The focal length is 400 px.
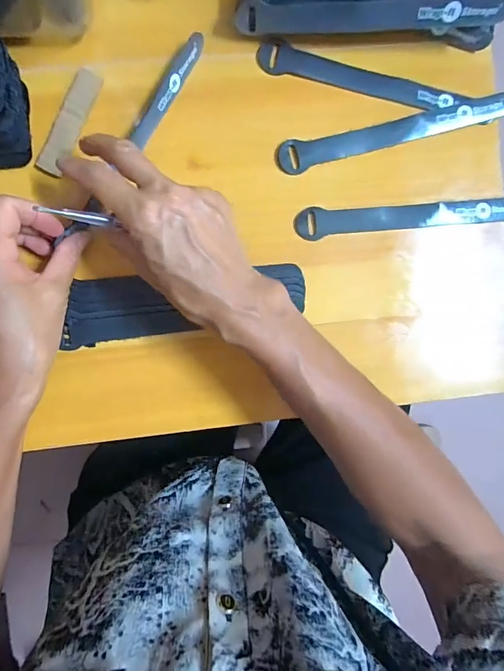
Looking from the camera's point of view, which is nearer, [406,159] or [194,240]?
[194,240]

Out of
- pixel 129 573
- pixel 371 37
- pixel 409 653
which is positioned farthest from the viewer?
pixel 371 37

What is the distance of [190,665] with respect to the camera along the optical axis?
0.684 feet

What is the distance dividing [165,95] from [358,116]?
0.520ft

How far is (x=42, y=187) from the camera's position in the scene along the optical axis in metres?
0.305

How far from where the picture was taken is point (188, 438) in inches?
19.73

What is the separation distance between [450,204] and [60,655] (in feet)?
1.346

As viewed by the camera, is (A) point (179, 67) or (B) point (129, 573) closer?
(B) point (129, 573)

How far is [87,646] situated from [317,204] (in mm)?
325

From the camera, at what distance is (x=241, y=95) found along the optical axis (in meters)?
0.319

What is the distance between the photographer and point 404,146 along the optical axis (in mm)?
339

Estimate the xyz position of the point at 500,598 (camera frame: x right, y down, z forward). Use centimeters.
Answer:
(13.3, 14.1, 23.3)

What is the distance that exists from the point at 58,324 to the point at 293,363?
0.528ft

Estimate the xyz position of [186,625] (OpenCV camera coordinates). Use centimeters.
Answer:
(-3.7, 16.1, 23.3)

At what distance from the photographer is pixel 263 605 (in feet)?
0.802

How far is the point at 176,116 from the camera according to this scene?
1.021ft

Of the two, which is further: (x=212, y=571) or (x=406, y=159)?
(x=406, y=159)

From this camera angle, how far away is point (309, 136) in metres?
0.325

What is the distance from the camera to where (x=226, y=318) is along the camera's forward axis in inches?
9.57

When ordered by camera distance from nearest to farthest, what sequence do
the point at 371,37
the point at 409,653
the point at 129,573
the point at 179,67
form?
the point at 409,653
the point at 129,573
the point at 179,67
the point at 371,37

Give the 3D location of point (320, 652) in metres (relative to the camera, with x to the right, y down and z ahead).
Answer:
(0.033, 0.156, 0.210)

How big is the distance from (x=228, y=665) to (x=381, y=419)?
0.511 ft

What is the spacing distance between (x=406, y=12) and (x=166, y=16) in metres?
0.184
